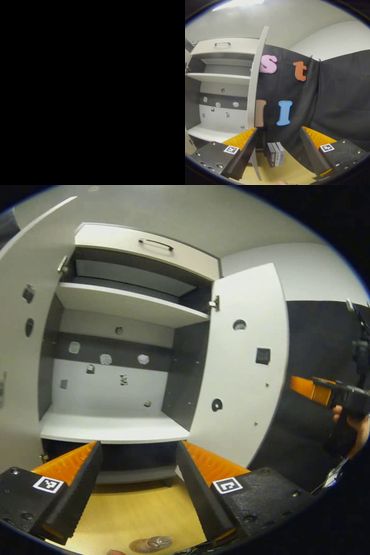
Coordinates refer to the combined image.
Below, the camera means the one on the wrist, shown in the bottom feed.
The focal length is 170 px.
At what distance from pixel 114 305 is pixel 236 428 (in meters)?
0.529

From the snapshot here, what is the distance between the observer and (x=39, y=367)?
11.29 inches

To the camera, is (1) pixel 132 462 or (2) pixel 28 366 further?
(1) pixel 132 462

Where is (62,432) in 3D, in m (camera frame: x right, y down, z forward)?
(-0.300, 0.186, 0.301)

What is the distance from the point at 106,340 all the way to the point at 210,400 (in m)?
0.448

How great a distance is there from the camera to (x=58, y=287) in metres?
0.272

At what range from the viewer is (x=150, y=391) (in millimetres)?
691

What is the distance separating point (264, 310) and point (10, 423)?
0.554 m

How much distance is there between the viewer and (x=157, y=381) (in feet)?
2.296

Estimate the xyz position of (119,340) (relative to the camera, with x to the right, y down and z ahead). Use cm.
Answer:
(-25.2, -13.4, 59.2)

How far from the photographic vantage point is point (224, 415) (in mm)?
394

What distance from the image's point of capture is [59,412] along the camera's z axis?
413 millimetres

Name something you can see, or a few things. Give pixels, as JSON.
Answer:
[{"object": "pale wood tabletop", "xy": [130, 503]}, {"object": "metal handle", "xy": [155, 243]}]

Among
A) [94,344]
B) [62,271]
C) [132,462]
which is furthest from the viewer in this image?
[94,344]

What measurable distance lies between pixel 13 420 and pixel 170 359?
0.628 metres

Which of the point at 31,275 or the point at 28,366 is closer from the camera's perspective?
the point at 31,275

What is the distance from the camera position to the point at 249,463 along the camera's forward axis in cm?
28.7

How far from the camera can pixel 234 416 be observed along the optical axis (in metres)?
0.366
